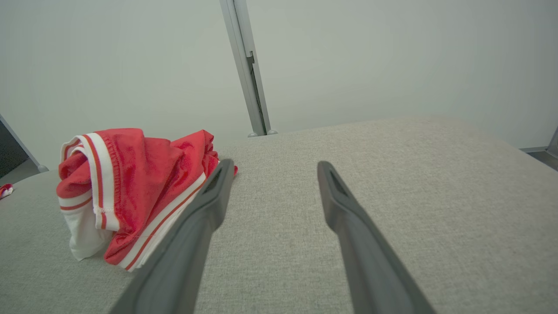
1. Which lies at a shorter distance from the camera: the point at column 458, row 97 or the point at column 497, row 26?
The point at column 497, row 26
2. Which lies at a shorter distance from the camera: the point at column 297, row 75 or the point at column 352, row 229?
The point at column 352, row 229
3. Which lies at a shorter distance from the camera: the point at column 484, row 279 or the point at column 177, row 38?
The point at column 484, row 279
